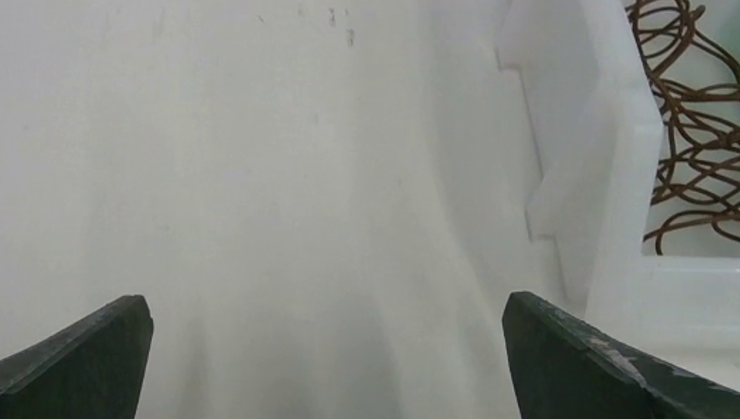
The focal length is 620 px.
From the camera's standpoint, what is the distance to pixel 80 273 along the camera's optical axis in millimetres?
210

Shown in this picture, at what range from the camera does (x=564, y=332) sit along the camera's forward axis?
11.5cm

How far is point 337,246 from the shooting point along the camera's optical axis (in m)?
0.226

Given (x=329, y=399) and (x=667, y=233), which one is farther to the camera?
(x=667, y=233)

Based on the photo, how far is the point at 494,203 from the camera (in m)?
0.243

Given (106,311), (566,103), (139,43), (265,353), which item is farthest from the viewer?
(139,43)

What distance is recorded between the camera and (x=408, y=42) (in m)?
0.290

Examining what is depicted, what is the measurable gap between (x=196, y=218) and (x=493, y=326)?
11.4 cm

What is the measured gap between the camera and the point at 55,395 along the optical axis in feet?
0.306

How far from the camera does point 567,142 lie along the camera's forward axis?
0.677ft

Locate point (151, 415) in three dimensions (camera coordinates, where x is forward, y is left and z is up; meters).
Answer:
(0.186, 0.068, -0.064)

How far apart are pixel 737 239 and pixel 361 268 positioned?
0.449ft

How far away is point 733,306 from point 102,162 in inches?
8.80

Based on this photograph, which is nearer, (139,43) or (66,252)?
(66,252)

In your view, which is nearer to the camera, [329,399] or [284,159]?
[329,399]

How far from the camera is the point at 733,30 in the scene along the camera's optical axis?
29.3cm

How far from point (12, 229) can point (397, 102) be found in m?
0.160

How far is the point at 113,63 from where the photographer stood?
10.49 inches

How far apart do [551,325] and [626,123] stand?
2.96 inches

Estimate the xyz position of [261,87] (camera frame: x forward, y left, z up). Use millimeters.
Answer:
(266, 47, 52)

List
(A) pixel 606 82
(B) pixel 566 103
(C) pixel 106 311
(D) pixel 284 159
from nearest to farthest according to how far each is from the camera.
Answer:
(C) pixel 106 311 → (A) pixel 606 82 → (B) pixel 566 103 → (D) pixel 284 159

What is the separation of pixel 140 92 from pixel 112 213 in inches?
2.43

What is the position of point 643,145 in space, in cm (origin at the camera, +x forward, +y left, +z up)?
(16.9, -7.2, 1.7)
